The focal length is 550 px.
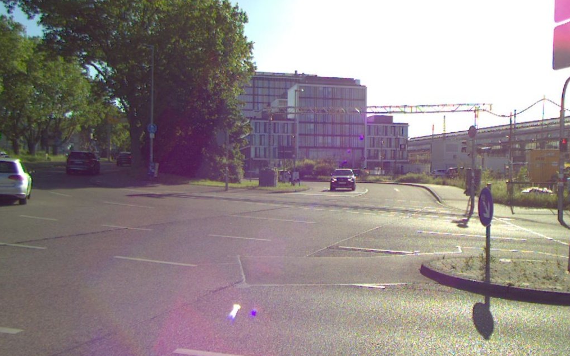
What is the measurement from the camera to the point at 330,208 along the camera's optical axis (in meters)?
20.6

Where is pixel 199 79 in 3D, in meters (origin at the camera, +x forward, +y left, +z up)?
(41.23, 6.21, 6.97)

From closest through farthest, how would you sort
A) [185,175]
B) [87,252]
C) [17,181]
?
[87,252], [17,181], [185,175]

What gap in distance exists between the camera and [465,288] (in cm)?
727

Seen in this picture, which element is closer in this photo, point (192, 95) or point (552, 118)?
point (552, 118)

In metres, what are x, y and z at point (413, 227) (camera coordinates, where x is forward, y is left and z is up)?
(14.89, -3.54, -1.30)

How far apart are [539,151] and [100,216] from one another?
118 ft

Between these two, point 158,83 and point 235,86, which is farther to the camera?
point 235,86

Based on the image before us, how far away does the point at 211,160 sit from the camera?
46.2 meters

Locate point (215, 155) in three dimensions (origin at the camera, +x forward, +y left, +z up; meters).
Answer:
(48.59, 5.93, 1.93)

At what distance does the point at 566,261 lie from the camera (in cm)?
846

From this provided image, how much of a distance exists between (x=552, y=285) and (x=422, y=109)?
30.8 m

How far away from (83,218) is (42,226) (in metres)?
1.82

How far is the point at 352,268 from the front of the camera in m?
8.42

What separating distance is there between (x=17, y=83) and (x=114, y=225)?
7605 centimetres

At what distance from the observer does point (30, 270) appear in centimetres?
740

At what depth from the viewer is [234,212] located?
17.0 m

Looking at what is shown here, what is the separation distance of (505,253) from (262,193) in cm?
1895

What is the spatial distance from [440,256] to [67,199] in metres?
14.9

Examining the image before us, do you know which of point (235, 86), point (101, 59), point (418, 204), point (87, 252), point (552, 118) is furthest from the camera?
point (235, 86)

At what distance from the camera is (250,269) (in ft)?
25.9

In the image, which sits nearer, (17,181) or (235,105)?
(17,181)

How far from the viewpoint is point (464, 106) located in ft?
118
